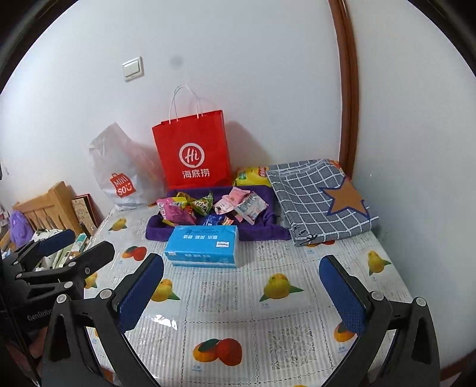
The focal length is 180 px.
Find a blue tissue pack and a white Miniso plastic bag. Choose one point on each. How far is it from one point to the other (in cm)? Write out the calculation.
Blue tissue pack: at (195, 246), depth ~ 36.8 cm
White Miniso plastic bag: at (129, 176), depth ~ 53.3 cm
Gap across the image ~ 33.5 cm
Depth gap = 53.3 - 36.8 = 16.5 cm
Straight-line distance = sqrt(gap across the image**2 + depth gap**2) = sqrt(33.5**2 + 16.5**2) = 37.3 cm
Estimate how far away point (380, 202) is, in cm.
49.9
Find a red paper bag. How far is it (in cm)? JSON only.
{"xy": [192, 147], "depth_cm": 54.0}
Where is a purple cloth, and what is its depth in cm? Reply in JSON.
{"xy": [265, 229], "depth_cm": 42.7}
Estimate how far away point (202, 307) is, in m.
0.30
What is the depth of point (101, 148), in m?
0.43
